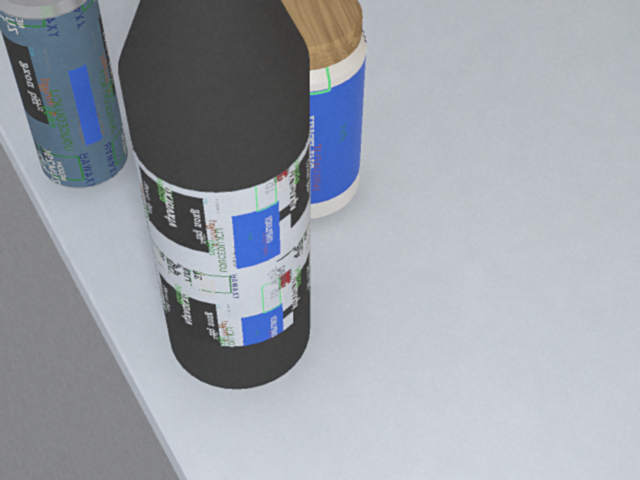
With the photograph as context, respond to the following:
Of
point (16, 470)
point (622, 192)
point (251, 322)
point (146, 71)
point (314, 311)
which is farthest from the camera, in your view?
point (16, 470)

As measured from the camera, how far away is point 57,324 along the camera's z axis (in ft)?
5.02

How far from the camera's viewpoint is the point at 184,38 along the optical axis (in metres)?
0.36

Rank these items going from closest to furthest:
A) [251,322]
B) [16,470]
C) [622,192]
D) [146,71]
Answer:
[146,71]
[251,322]
[622,192]
[16,470]

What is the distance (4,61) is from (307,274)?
1.033ft

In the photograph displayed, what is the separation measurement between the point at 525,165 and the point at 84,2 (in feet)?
0.92

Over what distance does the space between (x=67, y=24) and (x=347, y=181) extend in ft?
0.58

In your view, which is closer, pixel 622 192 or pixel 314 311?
pixel 314 311

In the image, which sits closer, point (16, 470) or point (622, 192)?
point (622, 192)

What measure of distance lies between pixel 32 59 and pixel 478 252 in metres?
0.27

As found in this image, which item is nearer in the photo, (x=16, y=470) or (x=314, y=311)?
(x=314, y=311)

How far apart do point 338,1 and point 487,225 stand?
0.16 metres

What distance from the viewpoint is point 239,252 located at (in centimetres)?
43.0

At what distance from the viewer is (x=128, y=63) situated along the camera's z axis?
0.38 m

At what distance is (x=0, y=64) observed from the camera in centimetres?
67.7

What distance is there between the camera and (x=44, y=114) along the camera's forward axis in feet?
1.82

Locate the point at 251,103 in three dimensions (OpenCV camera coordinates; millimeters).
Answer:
(-25, -51, 372)

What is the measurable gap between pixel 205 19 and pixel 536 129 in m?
0.34

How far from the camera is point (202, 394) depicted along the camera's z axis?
0.51 metres

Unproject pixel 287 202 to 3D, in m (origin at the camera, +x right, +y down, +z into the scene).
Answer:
(-0.014, -0.016, 0.423)

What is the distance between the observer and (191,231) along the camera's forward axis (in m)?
0.42

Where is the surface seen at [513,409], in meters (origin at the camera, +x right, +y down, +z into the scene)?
(0.099, 0.086, 0.509)

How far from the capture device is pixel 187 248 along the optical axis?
431 mm
